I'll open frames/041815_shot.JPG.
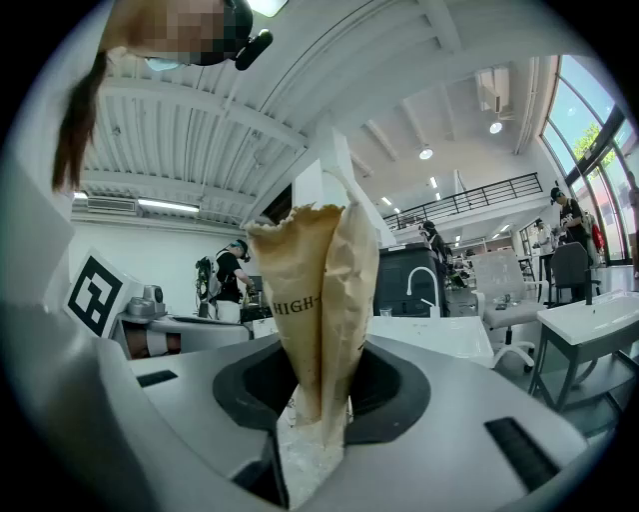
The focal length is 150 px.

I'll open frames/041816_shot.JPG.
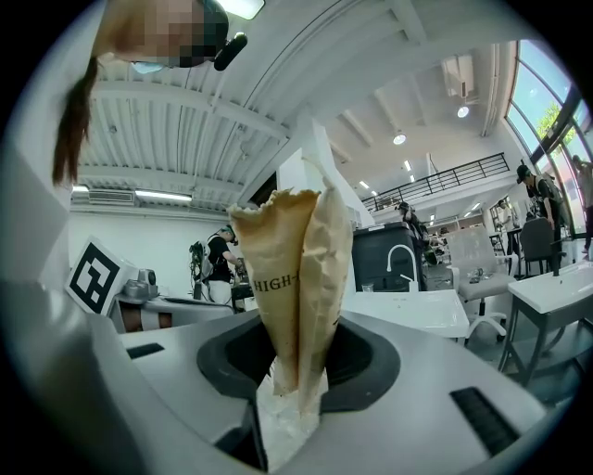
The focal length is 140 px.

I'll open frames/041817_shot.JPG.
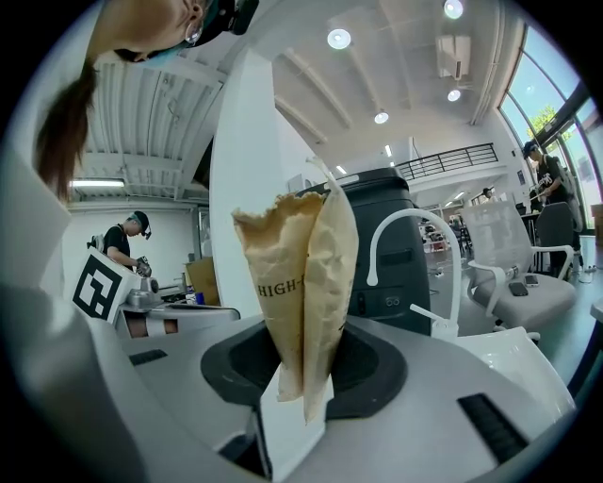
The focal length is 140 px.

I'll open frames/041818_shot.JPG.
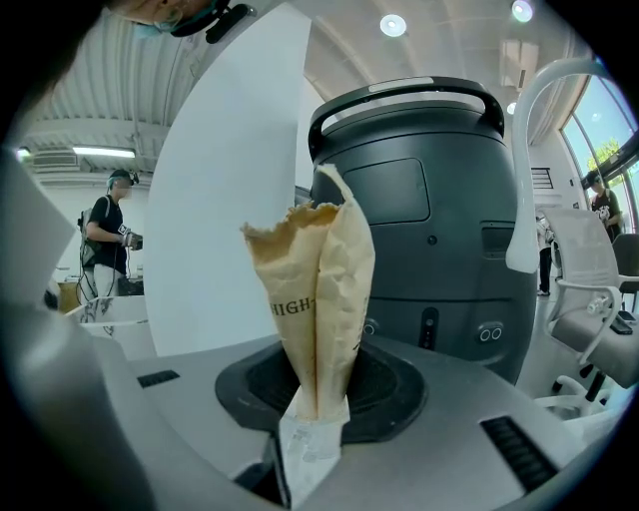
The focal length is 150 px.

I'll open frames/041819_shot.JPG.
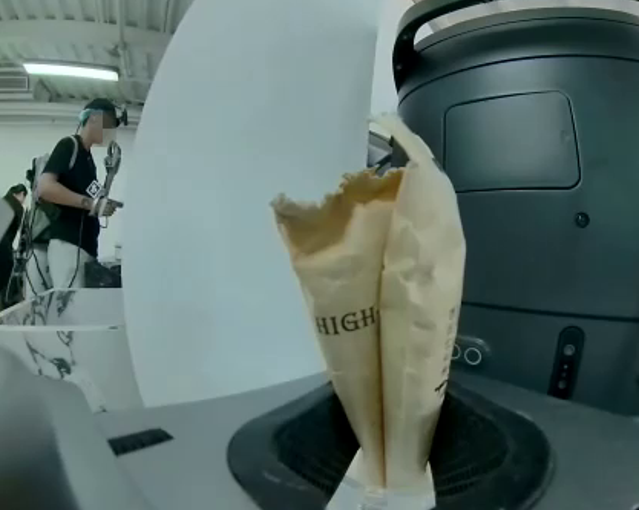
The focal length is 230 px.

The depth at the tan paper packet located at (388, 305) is 0.06 m.
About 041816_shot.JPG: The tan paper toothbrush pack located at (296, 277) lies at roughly 0.07 m from the camera.
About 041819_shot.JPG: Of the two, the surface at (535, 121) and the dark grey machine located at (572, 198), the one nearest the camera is the dark grey machine located at (572, 198).
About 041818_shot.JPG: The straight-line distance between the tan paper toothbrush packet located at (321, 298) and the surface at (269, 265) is 0.03 m.
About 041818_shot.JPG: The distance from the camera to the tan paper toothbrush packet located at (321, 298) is 0.07 m.
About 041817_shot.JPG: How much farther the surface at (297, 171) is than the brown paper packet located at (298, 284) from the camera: 2.15 m.
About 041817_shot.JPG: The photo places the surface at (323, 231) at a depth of 0.07 m.
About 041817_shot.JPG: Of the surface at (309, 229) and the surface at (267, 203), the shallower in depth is the surface at (309, 229).
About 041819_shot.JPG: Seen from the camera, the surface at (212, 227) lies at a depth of 0.20 m.
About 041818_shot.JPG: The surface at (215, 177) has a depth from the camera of 0.18 m.
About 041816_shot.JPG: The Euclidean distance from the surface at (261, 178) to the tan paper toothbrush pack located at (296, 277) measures 2.72 m.
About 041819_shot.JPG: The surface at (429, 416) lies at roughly 0.06 m from the camera.
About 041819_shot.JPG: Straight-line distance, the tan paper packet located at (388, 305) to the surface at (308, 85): 0.27 m.
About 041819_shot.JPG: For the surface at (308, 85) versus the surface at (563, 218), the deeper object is the surface at (308, 85).
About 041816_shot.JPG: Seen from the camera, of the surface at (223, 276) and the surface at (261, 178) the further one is the surface at (261, 178).
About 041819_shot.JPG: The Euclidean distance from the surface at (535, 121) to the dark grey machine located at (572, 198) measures 0.10 m.
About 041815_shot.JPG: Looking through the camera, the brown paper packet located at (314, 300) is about 0.07 m away.
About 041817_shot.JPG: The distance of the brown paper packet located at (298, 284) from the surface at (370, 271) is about 0.35 m.
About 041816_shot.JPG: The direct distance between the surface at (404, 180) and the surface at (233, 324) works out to 6.78 m.
